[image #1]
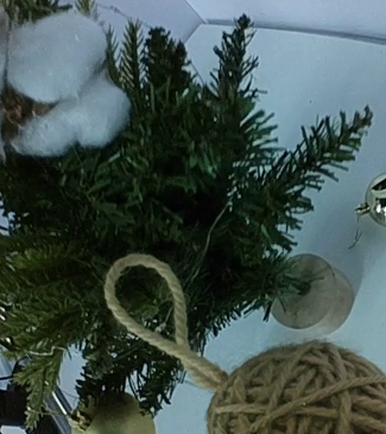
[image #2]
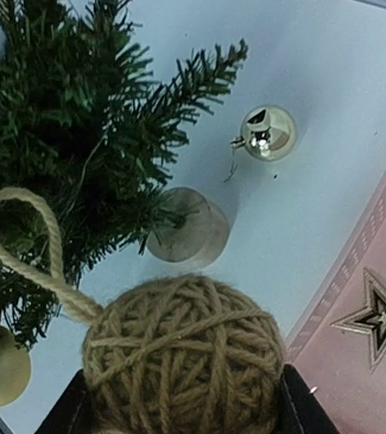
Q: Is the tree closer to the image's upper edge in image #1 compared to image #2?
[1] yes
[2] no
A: [2]
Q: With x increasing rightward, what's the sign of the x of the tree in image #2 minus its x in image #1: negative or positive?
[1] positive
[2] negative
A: [2]
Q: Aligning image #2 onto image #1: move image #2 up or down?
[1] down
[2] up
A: [1]
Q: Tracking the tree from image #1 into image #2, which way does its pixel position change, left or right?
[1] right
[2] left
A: [2]
